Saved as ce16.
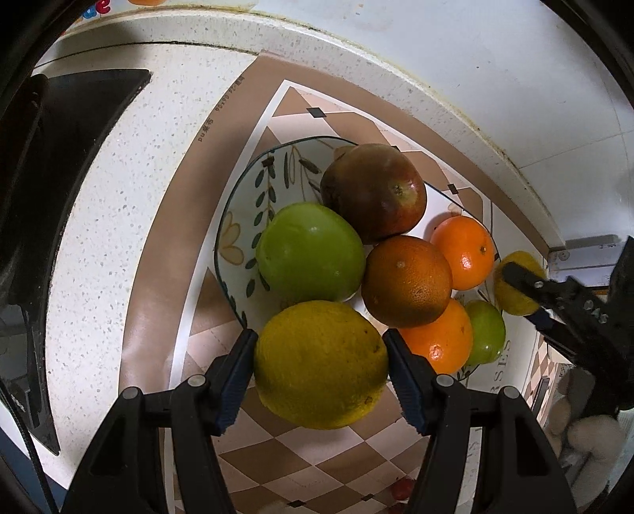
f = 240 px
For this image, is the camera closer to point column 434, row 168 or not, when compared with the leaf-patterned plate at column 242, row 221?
No.
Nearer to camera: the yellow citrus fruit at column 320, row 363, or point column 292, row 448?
The yellow citrus fruit at column 320, row 363.
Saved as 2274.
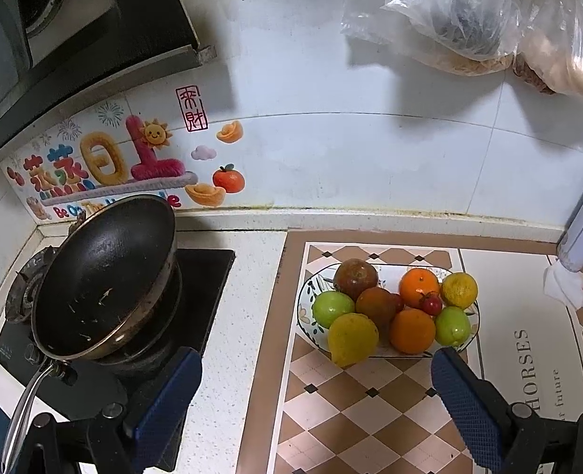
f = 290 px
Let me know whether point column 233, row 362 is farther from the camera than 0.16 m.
Yes.
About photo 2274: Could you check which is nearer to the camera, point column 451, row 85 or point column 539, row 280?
Point column 451, row 85.
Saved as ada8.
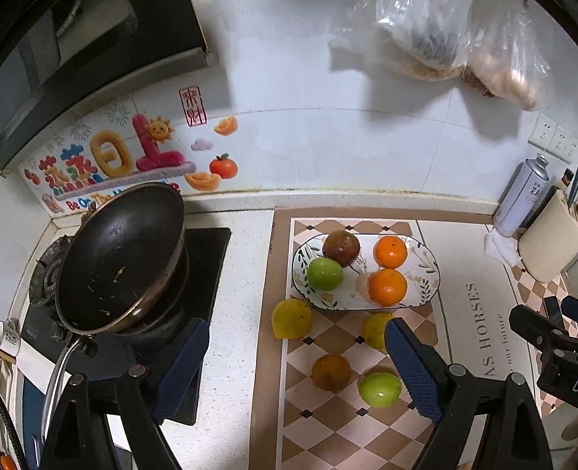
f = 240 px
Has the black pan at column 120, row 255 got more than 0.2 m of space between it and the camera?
Yes.
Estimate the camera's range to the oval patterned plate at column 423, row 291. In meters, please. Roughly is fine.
0.38 m.
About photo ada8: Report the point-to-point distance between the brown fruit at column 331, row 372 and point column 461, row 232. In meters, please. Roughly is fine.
0.45 m.
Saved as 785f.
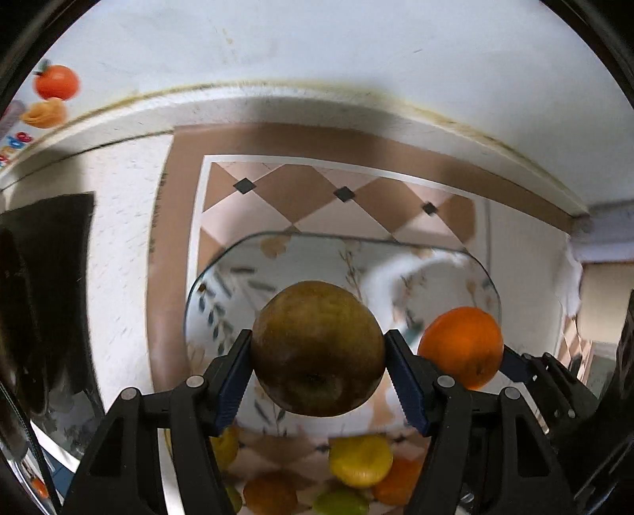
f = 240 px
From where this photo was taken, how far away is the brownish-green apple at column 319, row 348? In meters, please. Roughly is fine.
0.09 m.
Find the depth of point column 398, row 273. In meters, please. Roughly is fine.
0.19 m.
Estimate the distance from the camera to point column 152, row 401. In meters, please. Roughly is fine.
0.06 m.
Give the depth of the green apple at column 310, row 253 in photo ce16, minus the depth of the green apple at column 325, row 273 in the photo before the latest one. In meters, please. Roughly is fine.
-0.26 m.
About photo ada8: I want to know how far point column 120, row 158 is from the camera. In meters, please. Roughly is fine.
0.45 m.
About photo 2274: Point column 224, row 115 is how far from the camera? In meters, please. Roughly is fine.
0.42 m.
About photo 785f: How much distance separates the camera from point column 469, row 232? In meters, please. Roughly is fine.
0.21 m.
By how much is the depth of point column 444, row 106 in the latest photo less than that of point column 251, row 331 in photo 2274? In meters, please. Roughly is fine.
0.28 m.
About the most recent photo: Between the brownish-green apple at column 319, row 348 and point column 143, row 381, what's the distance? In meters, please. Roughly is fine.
0.20 m.
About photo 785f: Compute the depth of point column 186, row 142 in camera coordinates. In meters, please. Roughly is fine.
0.18 m.
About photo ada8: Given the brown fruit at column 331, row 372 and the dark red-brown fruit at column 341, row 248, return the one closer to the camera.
The brown fruit.
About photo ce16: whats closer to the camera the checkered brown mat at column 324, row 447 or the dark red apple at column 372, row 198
The dark red apple.
